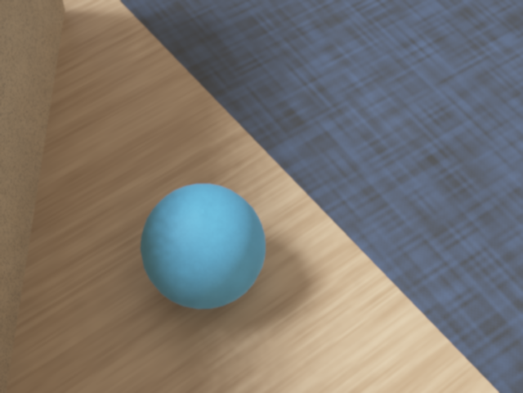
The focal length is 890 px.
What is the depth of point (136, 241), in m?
0.440
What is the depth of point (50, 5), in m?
0.491
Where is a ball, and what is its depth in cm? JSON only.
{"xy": [203, 246], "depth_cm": 37.7}
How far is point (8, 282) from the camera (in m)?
0.400
